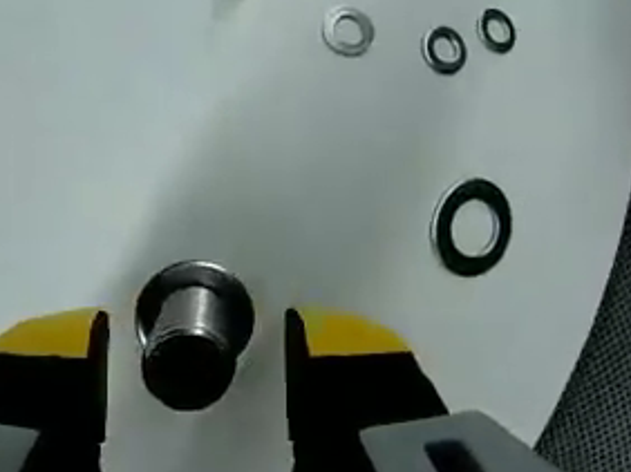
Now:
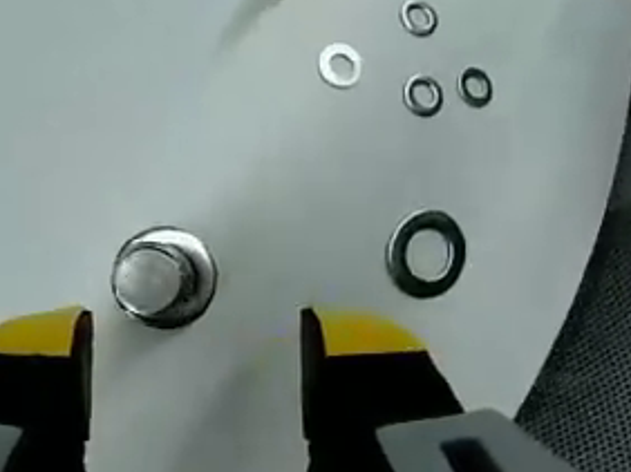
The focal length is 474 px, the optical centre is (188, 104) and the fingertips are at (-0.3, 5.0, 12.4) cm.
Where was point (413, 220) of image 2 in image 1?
[455, 191]
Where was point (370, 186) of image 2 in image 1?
[403, 160]
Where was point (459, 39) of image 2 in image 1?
out of view
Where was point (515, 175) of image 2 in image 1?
[550, 124]
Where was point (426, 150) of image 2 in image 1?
[456, 112]
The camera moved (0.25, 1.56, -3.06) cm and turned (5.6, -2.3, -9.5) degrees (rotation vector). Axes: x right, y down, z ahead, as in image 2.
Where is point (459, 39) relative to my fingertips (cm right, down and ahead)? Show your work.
In image 1: out of view, so can't triangulate
Depth by eye ≈ 20.0 cm
Right of the camera ≈ 13.1 cm
Down from the camera ≈ -3.1 cm
Offset = (right, down, depth) - fingertips = (13.1, -3.1, 20.0) - (-0.3, 5.0, 12.4) = (13.4, -8.1, 7.6) cm
Between the fingers? no
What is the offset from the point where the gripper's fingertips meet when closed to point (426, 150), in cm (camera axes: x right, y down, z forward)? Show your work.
In image 1: (456, 112)
Lens distortion: noticeable, but triangulation still works here
Without the rotation = (456, 112) rotated by (-5.6, 2.3, 9.5) degrees = (476, 207)
Disparity in y = 207 - 150 = 57 px
Pixels from centre = 207 - 104 = 103 px
Depth = (focal length × move down - pixels from centre × move ahead) / disparity = (474 × 1.56 - 103 × (-3.06)) / 57 = (739.44 - (-315.18)) / 57 = 1054.62 / 57 = 18.5 cm
Right of the camera ≈ 10.3 cm
Down from the camera ≈ 2.0 cm
Offset = (right, down, depth) - fingertips = (10.3, 2.0, 18.5) - (-0.3, 5.0, 12.4) = (10.6, -3.0, 6.1) cm
Between the fingers? no
